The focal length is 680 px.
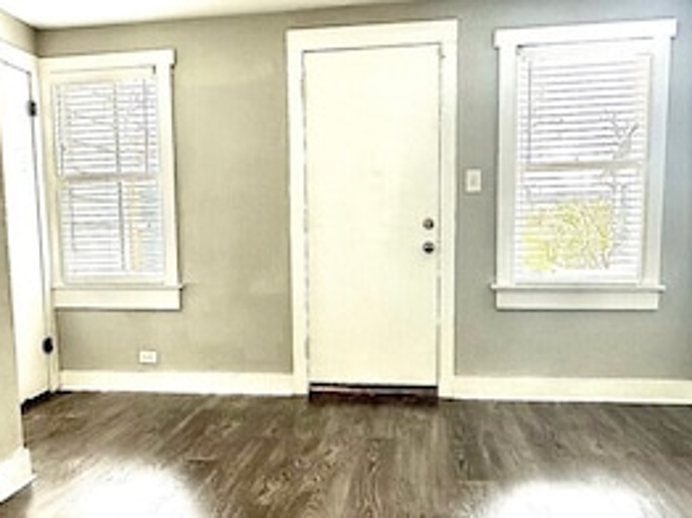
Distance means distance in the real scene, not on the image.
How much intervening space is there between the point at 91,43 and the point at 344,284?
2.12 meters

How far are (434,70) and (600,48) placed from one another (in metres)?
0.87

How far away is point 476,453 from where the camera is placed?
302 cm

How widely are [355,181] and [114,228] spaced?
1.54m

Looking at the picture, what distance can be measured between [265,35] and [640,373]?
2881 mm

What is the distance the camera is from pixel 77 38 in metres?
4.15

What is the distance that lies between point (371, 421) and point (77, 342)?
80.2 inches

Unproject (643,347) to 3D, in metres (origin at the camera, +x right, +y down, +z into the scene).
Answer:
(1.64, 0.52, 3.87)

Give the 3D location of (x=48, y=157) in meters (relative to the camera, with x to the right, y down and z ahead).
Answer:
(-1.88, -0.62, 4.18)

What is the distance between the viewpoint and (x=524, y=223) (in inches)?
154

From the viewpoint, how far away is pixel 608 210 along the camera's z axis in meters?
3.84

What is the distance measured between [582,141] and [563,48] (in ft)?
1.65

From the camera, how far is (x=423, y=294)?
13.1 ft

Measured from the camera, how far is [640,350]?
12.7 feet

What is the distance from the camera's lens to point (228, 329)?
13.6 feet

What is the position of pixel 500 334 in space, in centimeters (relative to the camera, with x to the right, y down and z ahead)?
(87, 45, 395)

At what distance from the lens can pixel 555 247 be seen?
3890 millimetres

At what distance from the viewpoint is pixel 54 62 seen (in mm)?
4160
